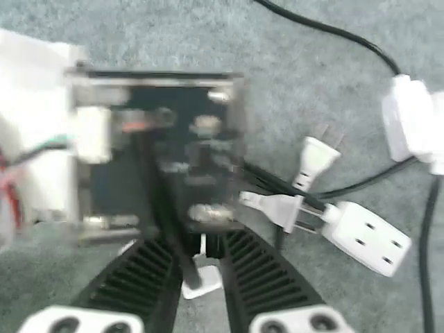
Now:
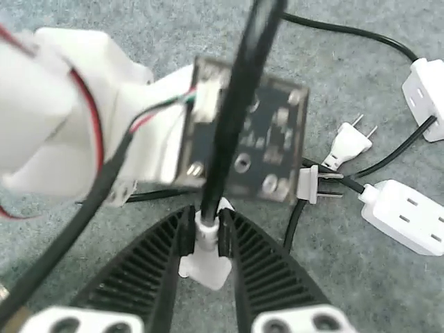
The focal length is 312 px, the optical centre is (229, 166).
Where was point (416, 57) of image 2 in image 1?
[399, 70]
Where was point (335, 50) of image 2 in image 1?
[320, 54]
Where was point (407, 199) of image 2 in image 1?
[366, 223]
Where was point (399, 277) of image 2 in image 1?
[350, 290]
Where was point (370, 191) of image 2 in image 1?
[332, 211]
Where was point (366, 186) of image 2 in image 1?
[327, 205]
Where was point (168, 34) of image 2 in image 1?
[140, 18]
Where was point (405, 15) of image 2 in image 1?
[396, 20]
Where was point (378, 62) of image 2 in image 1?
[362, 72]
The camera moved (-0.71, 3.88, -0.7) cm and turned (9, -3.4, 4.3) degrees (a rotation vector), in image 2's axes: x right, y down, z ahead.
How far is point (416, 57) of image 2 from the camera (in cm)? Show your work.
Match in image 1: (399, 70)
Lens distortion: small
Without the rotation = (399, 70) rotated by (-9, 3.4, -4.3) degrees = (411, 106)
Shift in y = 106 - 57 = 49 px
Pixels from centre = 106 - 166 = -60 px
Depth = (focal length × move down - pixels from centre × move ahead) / shift = (312 × 3.88 - (-60) × (-0.7)) / 49 = (1210.56 - 42) / 49 = 1168.56 / 49 = 23.8 cm
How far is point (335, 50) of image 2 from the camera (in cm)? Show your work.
Match in image 1: (320, 54)
Lens distortion: small
Without the rotation = (320, 54) rotated by (-9, 3.4, -4.3) degrees = (329, 98)
Shift in y = 98 - 50 = 48 px
Pixels from centre = 98 - 166 = -68 px
Depth = (focal length × move down - pixels from centre × move ahead) / shift = (312 × 3.88 - (-68) × (-0.7)) / 48 = (1210.56 - 47.6) / 48 = 1162.96 / 48 = 24.2 cm
